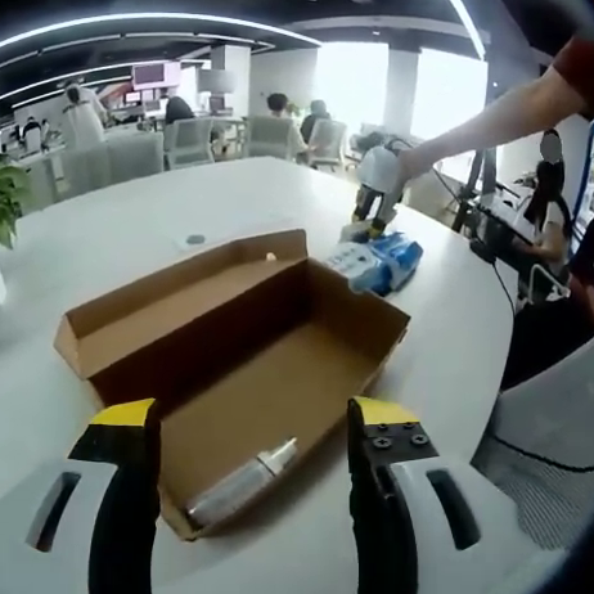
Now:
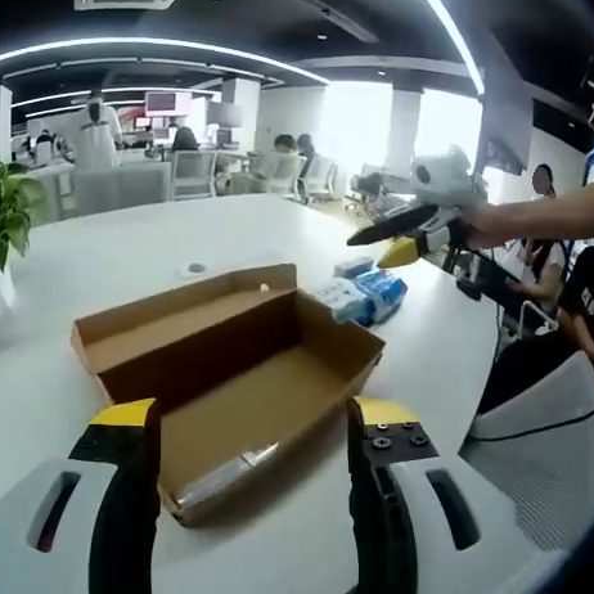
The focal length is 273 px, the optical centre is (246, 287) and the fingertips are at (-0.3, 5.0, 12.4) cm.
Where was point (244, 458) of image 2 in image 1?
[259, 458]
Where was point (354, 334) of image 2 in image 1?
[374, 307]
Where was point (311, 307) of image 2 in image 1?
[325, 278]
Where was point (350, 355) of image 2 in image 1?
[372, 331]
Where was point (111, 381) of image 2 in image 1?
[103, 383]
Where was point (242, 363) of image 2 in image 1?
[253, 344]
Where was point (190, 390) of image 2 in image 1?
[197, 380]
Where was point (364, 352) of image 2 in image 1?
[387, 328]
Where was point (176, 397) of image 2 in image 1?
[180, 392]
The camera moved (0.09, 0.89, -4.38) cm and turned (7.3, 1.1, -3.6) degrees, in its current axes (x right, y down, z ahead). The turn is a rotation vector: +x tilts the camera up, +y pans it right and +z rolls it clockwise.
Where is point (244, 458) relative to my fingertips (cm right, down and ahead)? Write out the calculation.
In image 1: (259, 458)
Lens distortion: significant, but it mostly cancels in the depth
Corrected for the turn = (259, 458) rotated by (-7.3, -1.1, 3.6) degrees = (242, 511)
Parallax in y = 511 - 458 = 53 px
Pixels from centre = 511 - 287 = 224 px
Depth = (focal length * move down - pixels from centre * move ahead) / parallax = (273 * 0.89 - 224 * (-4.38)) / 53 = (242.97 - (-981.12)) / 53 = 1224.09 / 53 = 23.1 cm
Right of the camera ≈ -0.2 cm
Down from the camera ≈ 16.9 cm
From the fingertips = (right, down, depth) - fingertips = (-0.2, 16.9, 23.1) - (-0.3, 5.0, 12.4) = (0.1, 11.9, 10.7) cm
Between the fingers? no
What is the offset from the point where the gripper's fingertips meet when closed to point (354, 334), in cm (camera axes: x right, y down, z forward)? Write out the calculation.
In image 1: (374, 307)
Lens distortion: small
Corrected for the turn = (374, 307) rotated by (-7.3, -1.1, 3.6) degrees = (367, 350)
Parallax in y = 350 - 334 = 16 px
Pixels from centre = 350 - 287 = 63 px
Depth = (focal length * move down - pixels from centre * move ahead) / parallax = (273 * 0.89 - 63 * (-4.38)) / 16 = (242.97 - (-275.94)) / 16 = 518.91 / 16 = 32.4 cm
Right of the camera ≈ 13.6 cm
Down from the camera ≈ 6.1 cm
From the fingertips = (right, down, depth) - fingertips = (13.6, 6.1, 32.4) - (-0.3, 5.0, 12.4) = (13.9, 1.1, 20.0) cm
Between the fingers? no
